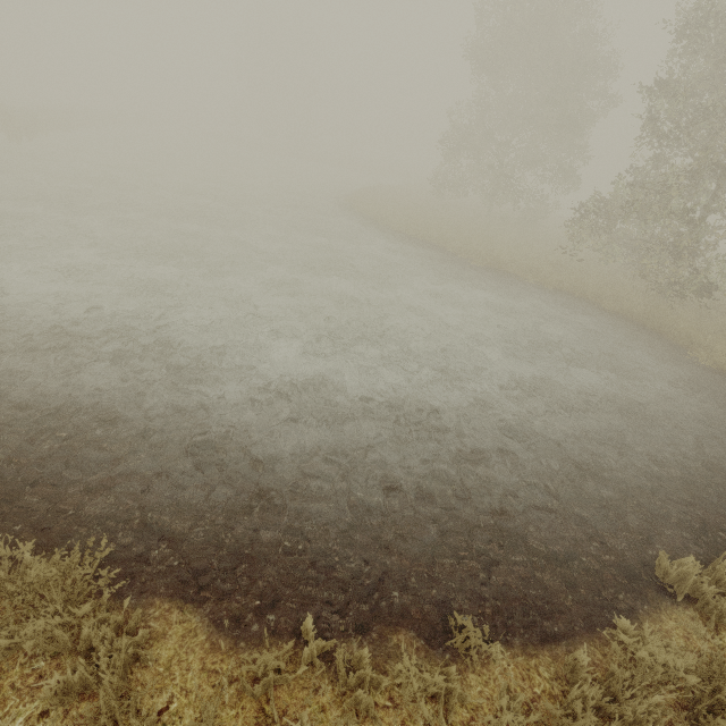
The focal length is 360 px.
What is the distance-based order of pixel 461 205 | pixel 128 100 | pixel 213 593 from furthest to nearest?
pixel 128 100 → pixel 461 205 → pixel 213 593

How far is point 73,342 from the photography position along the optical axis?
6621 mm

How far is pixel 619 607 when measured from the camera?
405cm

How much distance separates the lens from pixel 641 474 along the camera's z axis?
19.8 feet

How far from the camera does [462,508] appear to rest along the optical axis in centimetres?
487

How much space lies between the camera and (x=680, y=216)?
10.8 m

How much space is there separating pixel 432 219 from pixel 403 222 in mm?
3588

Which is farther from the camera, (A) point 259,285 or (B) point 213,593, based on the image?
(A) point 259,285

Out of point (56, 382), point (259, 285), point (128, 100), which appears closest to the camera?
point (56, 382)

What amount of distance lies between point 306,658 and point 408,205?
25.1 metres

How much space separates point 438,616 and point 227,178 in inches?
1146

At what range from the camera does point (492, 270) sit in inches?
618

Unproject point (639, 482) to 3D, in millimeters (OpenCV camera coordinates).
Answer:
(4465, 1934, 5867)

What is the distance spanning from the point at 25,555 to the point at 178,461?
1.72m

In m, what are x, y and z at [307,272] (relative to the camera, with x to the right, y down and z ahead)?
(-1.81, -2.97, 11.95)

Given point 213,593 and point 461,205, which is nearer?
point 213,593

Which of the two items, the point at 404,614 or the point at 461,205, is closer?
the point at 404,614

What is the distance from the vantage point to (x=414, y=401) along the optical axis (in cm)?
682

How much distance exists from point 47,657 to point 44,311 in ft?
22.4

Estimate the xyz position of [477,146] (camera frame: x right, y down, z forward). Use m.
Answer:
(7.55, -14.32, 24.05)
